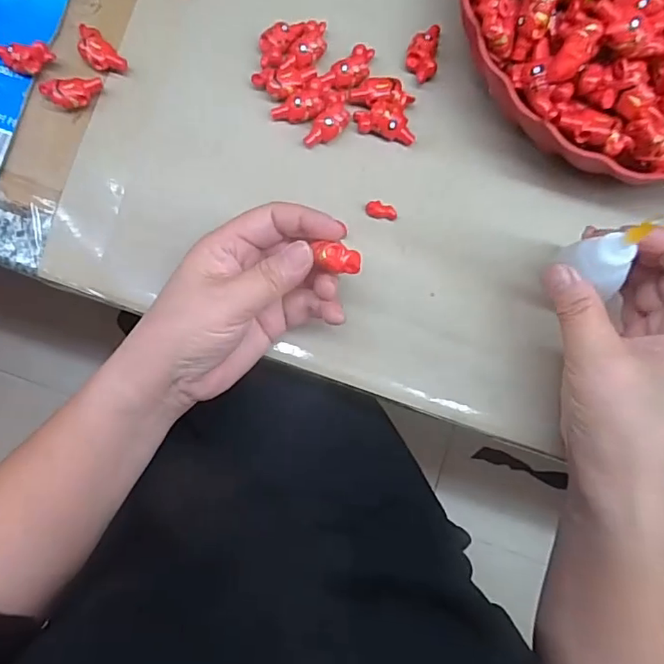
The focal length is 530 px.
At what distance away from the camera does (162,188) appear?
1.052ft

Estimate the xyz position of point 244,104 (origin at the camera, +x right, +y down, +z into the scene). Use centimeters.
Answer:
(-5.8, -14.3, 33.2)

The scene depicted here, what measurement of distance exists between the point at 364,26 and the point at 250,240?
0.178 meters

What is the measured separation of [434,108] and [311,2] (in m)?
0.108

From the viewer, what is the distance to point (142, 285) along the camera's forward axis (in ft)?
1.037

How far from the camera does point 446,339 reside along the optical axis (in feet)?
1.083

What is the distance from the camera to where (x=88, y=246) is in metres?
0.312

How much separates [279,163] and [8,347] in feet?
3.917

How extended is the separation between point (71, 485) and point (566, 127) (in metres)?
0.319

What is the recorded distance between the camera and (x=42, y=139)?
314 millimetres

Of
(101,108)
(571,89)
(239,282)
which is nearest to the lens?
(239,282)

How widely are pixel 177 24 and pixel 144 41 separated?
2.4 cm

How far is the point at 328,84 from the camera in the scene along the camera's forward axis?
1.093ft

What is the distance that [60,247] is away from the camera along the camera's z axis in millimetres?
310

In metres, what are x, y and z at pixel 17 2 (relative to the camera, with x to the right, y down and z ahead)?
(-0.206, -0.214, 0.321)

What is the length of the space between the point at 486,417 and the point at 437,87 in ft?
0.671

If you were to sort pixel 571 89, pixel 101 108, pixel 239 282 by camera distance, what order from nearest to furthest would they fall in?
1. pixel 239 282
2. pixel 571 89
3. pixel 101 108

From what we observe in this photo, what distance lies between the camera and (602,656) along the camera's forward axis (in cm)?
30.4

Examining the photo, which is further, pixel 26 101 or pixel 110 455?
pixel 26 101

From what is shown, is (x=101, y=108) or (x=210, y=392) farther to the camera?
(x=101, y=108)

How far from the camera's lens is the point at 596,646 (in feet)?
1.002

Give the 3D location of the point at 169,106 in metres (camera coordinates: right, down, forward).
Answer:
(-0.105, -0.142, 0.326)
